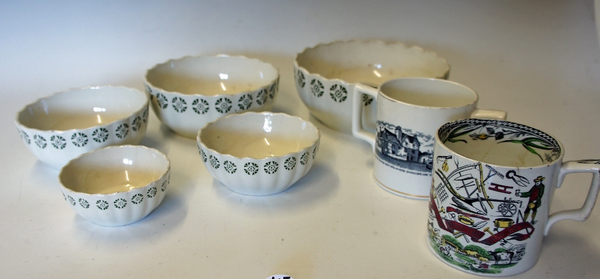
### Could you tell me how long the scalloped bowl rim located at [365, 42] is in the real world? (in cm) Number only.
17.1

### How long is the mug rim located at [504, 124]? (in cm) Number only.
10.0

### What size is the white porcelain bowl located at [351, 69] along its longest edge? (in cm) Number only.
16.6

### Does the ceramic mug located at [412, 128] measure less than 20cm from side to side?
Yes

